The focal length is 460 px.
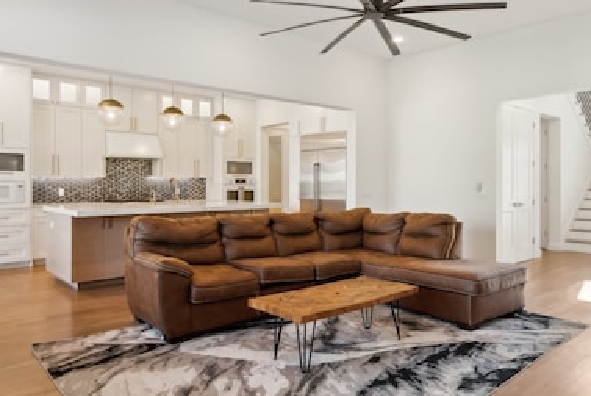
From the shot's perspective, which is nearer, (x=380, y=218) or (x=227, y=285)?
(x=227, y=285)

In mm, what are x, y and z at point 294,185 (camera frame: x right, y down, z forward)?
(28, -243, 8743)

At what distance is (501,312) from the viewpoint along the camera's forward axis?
388 centimetres

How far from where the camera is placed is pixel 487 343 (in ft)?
11.0

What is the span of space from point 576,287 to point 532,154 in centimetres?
247

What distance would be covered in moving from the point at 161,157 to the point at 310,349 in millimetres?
6109

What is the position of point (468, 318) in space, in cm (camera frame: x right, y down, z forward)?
(145, 100, 368)

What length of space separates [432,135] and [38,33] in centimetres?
495

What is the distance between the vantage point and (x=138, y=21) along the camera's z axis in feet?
15.9

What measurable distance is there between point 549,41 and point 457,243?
2.82 m

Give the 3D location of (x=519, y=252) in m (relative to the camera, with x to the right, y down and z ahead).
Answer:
(3.37, 0.82, 6.51)

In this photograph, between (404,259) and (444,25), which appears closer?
(404,259)

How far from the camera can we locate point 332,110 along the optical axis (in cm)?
755

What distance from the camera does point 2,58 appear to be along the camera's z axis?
4.34 m

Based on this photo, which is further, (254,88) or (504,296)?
(254,88)

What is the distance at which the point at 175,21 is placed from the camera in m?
5.09

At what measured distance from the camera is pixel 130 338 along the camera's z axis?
3740 millimetres

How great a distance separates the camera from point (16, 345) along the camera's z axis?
370cm

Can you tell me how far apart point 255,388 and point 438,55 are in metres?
5.47

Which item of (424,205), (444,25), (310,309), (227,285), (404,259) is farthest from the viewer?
(424,205)

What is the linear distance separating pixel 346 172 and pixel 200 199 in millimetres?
3371

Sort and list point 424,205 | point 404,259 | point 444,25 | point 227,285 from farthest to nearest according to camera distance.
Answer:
point 424,205 → point 444,25 → point 404,259 → point 227,285

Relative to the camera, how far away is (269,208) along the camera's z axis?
7.17 m
